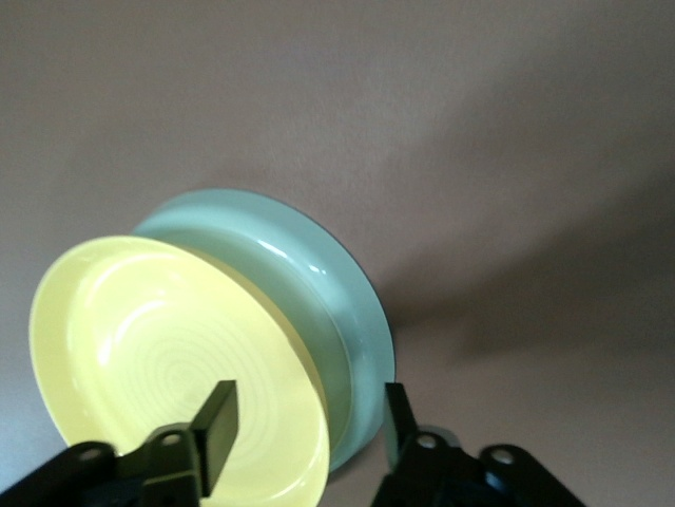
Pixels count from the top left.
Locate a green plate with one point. (335, 318)
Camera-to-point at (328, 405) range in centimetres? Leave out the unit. 18.4
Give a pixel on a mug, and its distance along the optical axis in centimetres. No mug in this image.
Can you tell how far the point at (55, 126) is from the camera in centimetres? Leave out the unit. 24.7
